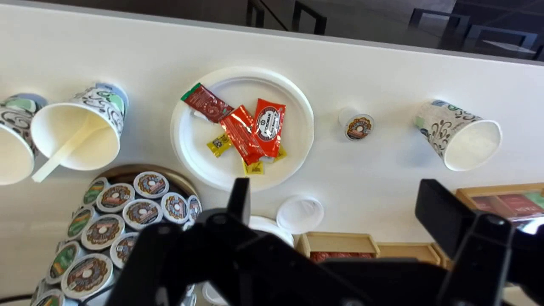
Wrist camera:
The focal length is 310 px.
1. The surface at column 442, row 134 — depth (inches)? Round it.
18
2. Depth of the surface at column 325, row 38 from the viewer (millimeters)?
454
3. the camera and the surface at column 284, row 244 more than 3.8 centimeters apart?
yep
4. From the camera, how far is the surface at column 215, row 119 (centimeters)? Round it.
47
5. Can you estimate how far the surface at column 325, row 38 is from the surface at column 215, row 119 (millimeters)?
202
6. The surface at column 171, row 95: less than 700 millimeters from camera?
yep
